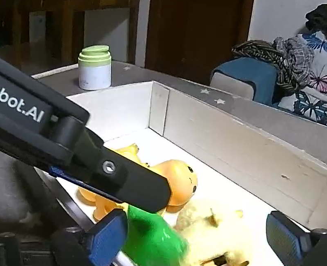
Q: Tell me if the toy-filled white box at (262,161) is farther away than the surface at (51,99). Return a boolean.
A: True
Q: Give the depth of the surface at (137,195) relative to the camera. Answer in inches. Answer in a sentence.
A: Along the camera's viewing axis, the surface at (137,195) is 5.4 in out.
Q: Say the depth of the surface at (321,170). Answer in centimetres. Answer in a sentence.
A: The camera is separated from the surface at (321,170) by 23.8 cm.
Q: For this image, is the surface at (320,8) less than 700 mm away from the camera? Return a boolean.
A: False
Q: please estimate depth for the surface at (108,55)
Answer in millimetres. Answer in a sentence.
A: Looking through the camera, the surface at (108,55) is about 539 mm away.
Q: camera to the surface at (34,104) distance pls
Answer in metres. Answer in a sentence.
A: Seen from the camera, the surface at (34,104) lies at a depth of 0.098 m.
